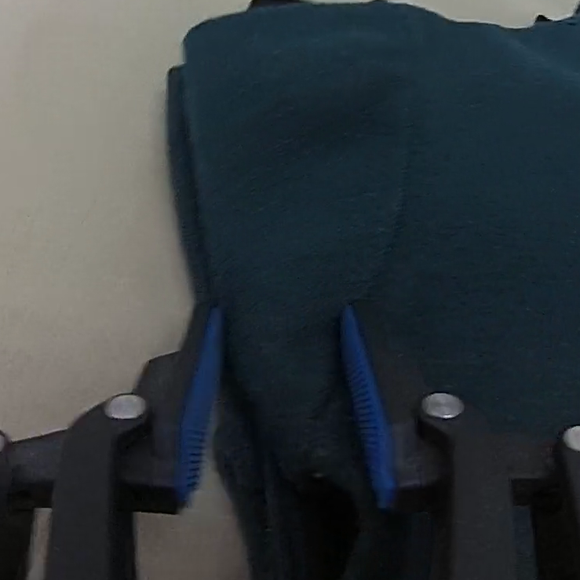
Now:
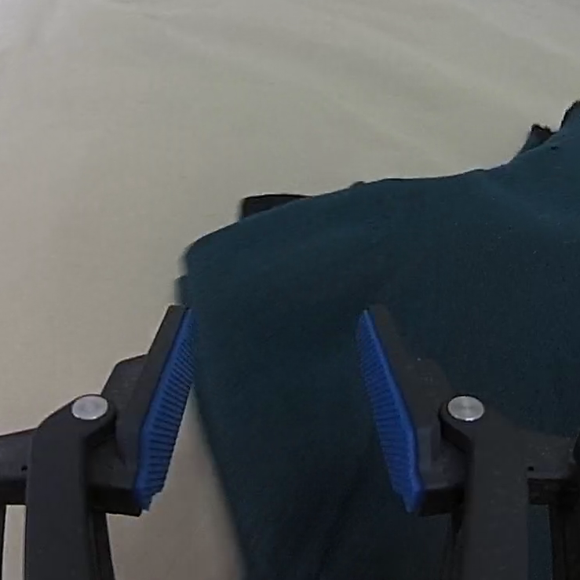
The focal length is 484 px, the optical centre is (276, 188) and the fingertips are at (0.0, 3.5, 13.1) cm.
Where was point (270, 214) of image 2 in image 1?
[282, 9]
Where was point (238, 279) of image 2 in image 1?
[245, 58]
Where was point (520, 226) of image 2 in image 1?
[537, 78]
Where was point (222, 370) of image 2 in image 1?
[219, 152]
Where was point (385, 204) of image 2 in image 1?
[407, 22]
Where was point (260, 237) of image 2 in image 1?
[272, 26]
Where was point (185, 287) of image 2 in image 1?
[186, 75]
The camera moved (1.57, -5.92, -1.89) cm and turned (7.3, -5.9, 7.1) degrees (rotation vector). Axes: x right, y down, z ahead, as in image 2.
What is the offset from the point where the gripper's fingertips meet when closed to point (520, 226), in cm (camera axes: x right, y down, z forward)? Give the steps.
Match in image 1: (537, 78)
Lens distortion: too large to triangulate
Depth by eye ≈ 22.0 cm
Right of the camera ≈ 12.2 cm
Down from the camera ≈ 1.9 cm
From the fingertips = (right, down, depth) − fingertips = (12.2, 1.9, 22.0) − (0.0, 3.5, 13.1) = (12.2, -1.6, 8.9) cm
Is that point where the fingertips would close? no
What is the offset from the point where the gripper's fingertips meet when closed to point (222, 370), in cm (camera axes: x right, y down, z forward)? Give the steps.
Match in image 1: (219, 152)
Lens distortion: too large to triangulate
Depth by eye ≈ 18.6 cm
Right of the camera ≈ -2.2 cm
Down from the camera ≈ 7.4 cm
From the fingertips = (right, down, depth) − fingertips = (-2.2, 7.4, 18.6) − (0.0, 3.5, 13.1) = (-2.2, 3.9, 5.5) cm
Is that point where the fingertips would close? no
